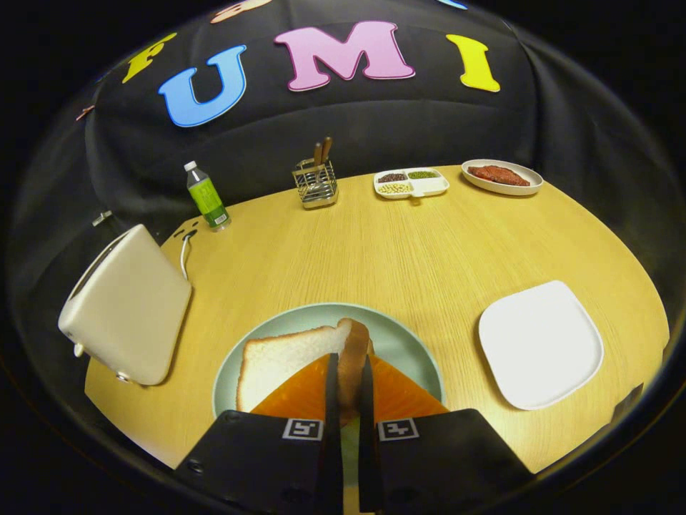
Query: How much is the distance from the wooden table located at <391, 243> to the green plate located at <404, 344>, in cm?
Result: 19.3 centimetres
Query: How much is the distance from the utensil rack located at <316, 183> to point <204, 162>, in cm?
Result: 44.0 centimetres
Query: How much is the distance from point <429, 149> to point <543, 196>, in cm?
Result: 36.4 centimetres
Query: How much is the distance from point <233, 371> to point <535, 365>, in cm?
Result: 30.8 centimetres
